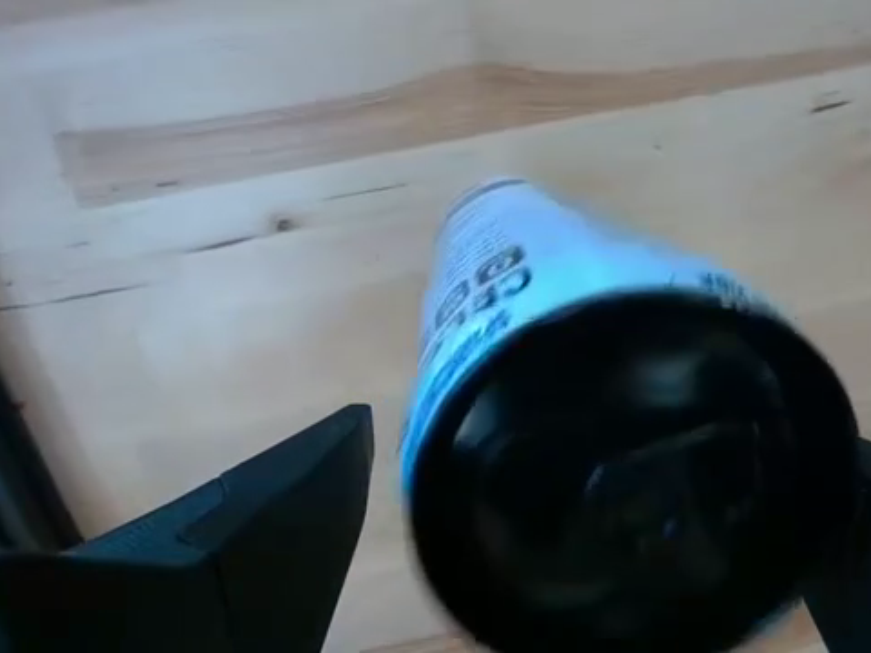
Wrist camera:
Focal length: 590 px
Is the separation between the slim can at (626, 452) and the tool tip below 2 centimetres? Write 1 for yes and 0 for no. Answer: 0
